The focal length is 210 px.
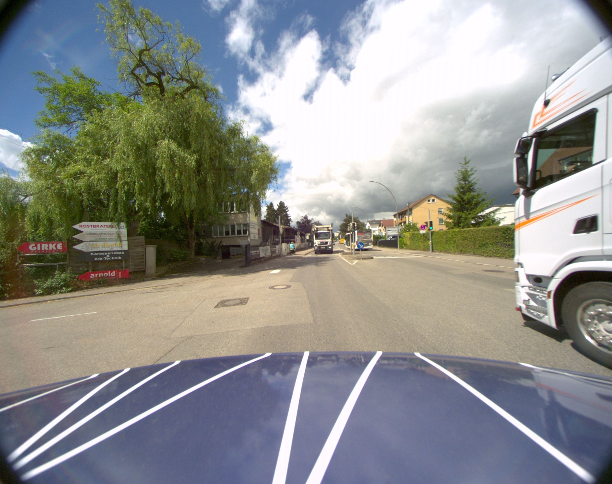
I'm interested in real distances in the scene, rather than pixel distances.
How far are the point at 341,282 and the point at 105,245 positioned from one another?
446 inches

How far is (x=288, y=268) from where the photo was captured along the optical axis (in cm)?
1351

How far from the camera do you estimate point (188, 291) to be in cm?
868

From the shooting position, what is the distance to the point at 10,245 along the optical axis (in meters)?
9.25

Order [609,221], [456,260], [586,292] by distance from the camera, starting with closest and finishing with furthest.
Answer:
[609,221]
[586,292]
[456,260]

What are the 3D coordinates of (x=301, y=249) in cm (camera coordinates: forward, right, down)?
(3886, -107, 100)

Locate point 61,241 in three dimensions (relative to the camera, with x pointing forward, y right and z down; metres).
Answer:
(9.56, -10.90, -0.11)

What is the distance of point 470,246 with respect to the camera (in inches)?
625

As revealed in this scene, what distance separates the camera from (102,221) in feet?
36.8

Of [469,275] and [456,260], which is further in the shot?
[456,260]

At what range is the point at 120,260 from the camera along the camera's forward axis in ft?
34.9

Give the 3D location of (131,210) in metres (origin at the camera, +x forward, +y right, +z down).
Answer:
(11.36, -9.29, -1.77)

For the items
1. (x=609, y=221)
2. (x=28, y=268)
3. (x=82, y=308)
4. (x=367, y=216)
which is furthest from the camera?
(x=367, y=216)

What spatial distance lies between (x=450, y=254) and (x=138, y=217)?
22.6 m

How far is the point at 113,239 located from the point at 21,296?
373 cm

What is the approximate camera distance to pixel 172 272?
14414 millimetres

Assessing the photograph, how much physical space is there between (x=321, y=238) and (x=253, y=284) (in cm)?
1930

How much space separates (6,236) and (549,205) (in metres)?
17.5

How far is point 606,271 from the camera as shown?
2343mm

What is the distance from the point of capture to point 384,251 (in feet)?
99.7

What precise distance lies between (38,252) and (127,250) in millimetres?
3082

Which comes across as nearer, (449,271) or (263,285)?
(263,285)

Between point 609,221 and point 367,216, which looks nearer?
point 609,221
